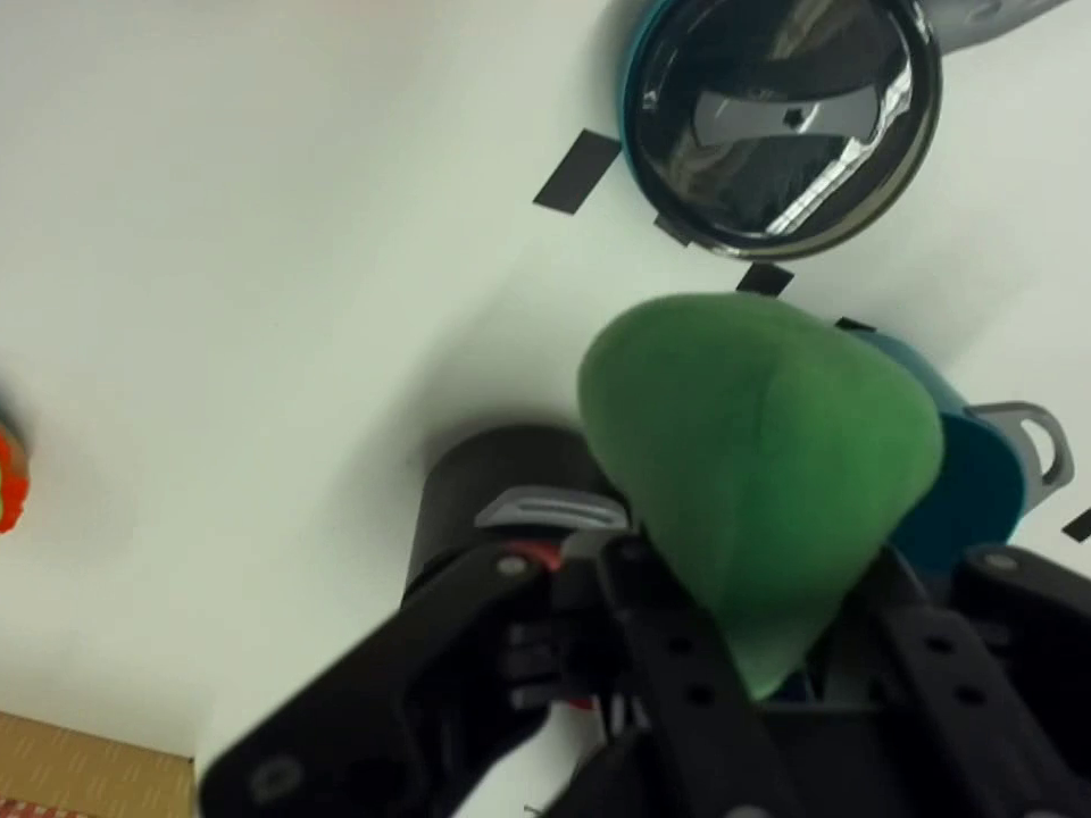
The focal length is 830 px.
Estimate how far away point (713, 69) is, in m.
0.292
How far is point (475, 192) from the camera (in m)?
0.346
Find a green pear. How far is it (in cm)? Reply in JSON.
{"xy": [761, 431], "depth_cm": 12.0}
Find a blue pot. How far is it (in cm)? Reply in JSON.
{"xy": [976, 477], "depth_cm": 36.7}
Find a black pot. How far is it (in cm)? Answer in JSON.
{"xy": [483, 484], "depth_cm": 35.0}
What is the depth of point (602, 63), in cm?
32.1
